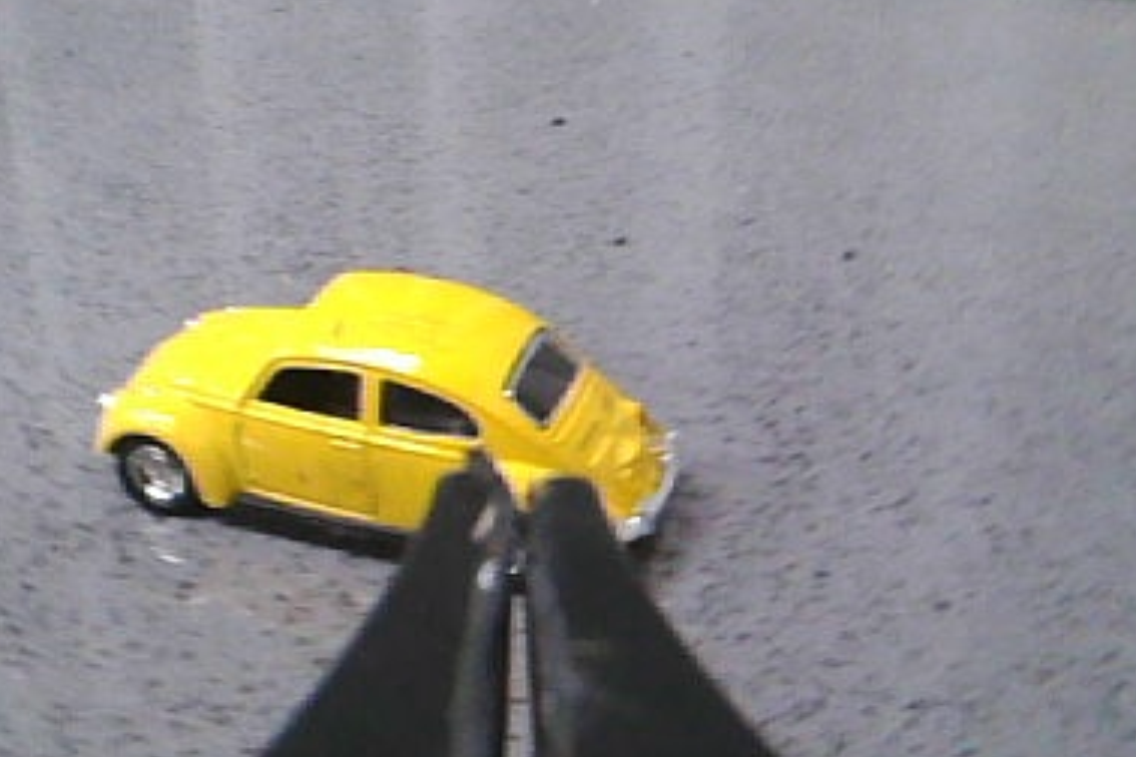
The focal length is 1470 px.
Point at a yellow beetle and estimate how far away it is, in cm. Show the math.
Location: (335, 407)
Edge pixels: (131, 381), (653, 419)
Size in pixels = √((653 − 131)² + (419 − 381)²) = 523 px
Physical size ≈ 10.0 cm
Distance = focal length × physical size / size in pixels = 1470 × 10.0 / 523 = 28.1 cm
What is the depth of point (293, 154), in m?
0.450
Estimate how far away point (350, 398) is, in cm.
26.2
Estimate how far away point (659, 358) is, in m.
0.335
